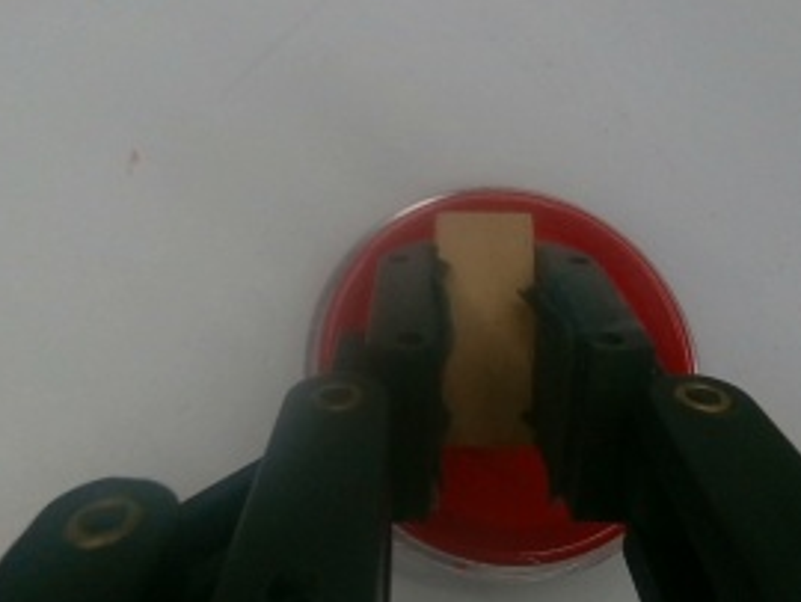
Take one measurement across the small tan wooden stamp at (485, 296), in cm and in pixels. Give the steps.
True span: about 3.6 cm
Edge pixels: (485, 212), (485, 446)
Span in pixels = 446 - 212 = 234 px
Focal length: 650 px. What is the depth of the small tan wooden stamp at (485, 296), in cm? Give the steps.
Depth = focal length * true span / span in pixels = 650 * 3.6 / 234 = 10.0 cm
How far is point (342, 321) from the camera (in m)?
0.123
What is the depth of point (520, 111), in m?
0.169
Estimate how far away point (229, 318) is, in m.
0.142
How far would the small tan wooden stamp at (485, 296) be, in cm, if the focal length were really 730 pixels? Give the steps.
Depth = focal length * true span / span in pixels = 730 * 3.6 / 234 = 11.2 cm
